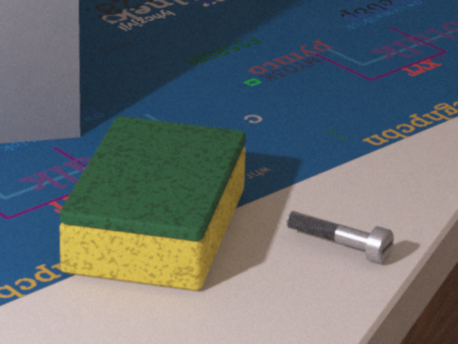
<question>The point at [115, 159] closer than 70 in to the lens? (Y/N)</question>
<answer>Y.</answer>
<question>Are the camera and the sponge at [153, 203] separated by more than 20 in? (Y/N)</question>
<answer>Y.</answer>
<question>Please report the distance between the lens and the point at [430, 135]. Answer in inches. Number only.</question>
<answer>35.4</answer>
<question>What distance is the bolt at [346, 235] from the camera at? Answer in inches. Number only.</question>
<answer>31.1</answer>
<question>Can you tell how far the point at [363, 3] is from the camera? Answer in inches. Number only.</question>
<answer>40.9</answer>
<question>How far is the bolt at [346, 235] from the sponge at [153, 203]? Answer in inches. Number only.</question>
<answer>3.4</answer>
